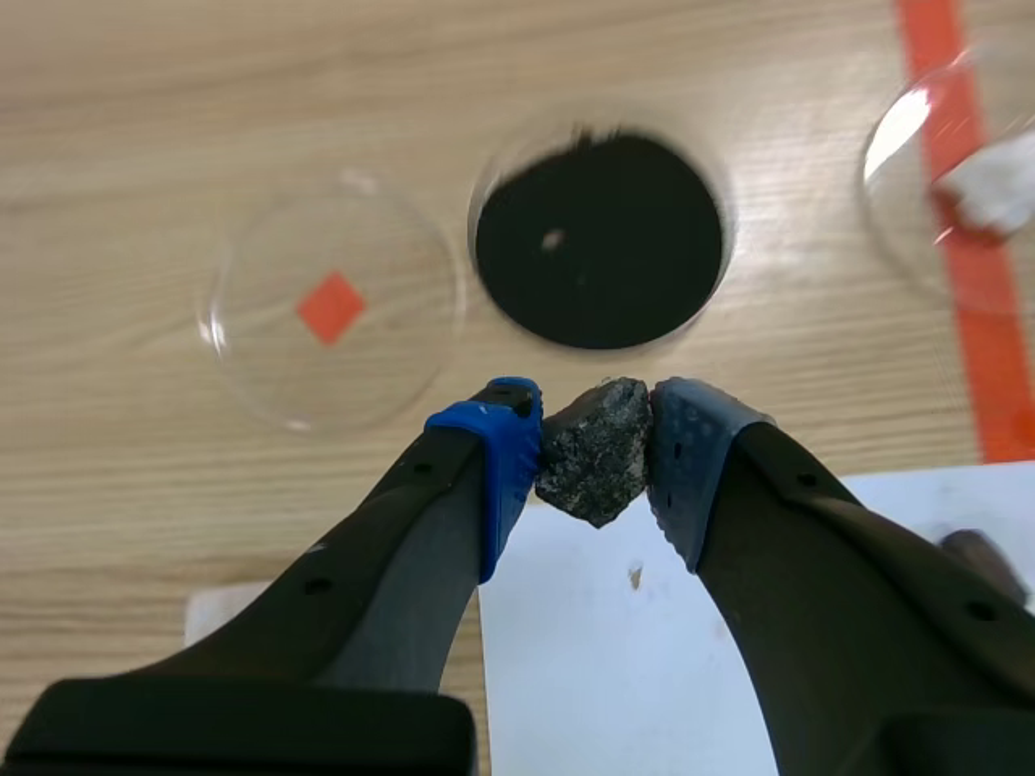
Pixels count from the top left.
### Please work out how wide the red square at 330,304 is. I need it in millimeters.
approximately 20 mm

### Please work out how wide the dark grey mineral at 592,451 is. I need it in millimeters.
approximately 23 mm

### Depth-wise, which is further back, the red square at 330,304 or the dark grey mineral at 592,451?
the red square

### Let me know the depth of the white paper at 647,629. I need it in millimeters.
approximately 196 mm

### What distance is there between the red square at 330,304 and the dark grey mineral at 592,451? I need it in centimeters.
approximately 12.2 cm

